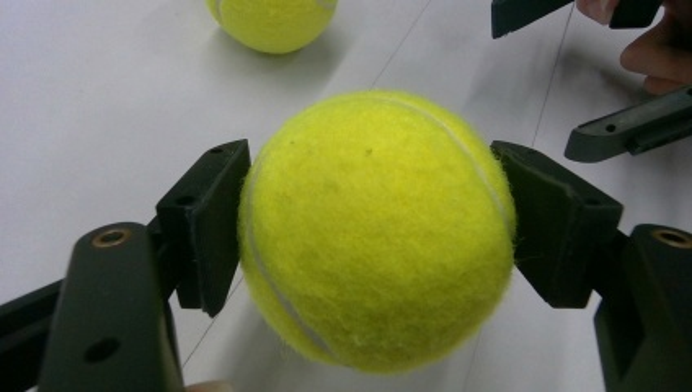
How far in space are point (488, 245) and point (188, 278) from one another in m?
0.067

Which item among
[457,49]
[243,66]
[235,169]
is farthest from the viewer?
[457,49]

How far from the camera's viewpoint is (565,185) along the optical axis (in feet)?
0.266

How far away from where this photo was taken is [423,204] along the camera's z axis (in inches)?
2.86

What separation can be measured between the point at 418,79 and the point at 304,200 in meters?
0.154

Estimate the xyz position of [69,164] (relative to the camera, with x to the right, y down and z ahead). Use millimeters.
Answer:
(-112, -13, 143)

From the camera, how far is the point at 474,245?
0.242 ft

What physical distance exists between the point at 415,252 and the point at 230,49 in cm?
16.5

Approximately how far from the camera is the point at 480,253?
7.4 cm

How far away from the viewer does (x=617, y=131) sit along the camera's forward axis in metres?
0.129

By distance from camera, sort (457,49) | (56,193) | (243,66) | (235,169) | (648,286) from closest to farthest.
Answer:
(648,286) → (235,169) → (56,193) → (243,66) → (457,49)

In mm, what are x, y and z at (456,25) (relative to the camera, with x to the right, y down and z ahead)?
(74, -114, 236)

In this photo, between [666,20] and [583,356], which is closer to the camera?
[583,356]

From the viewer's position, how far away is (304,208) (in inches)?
2.97

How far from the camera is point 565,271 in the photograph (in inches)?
3.20

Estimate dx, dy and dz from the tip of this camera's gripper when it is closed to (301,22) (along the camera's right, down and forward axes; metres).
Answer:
(-0.025, -0.074, 0.051)

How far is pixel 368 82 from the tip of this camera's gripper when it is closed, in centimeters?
10.5

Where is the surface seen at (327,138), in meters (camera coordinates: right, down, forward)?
(-0.004, -0.013, 0.078)

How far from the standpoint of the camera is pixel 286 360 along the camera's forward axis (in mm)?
124

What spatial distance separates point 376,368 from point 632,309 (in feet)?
0.172

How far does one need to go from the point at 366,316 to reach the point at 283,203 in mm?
30

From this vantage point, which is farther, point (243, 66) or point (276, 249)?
point (243, 66)

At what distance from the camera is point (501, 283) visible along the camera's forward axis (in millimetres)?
79

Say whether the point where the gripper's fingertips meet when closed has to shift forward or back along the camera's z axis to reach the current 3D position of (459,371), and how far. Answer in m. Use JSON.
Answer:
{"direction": "forward", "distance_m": 0.026}

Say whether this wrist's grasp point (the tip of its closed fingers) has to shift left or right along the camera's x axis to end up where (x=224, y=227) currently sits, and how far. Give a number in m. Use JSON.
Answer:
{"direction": "left", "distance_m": 0.035}

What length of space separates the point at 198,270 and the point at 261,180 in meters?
0.025

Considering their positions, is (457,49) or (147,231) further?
(457,49)
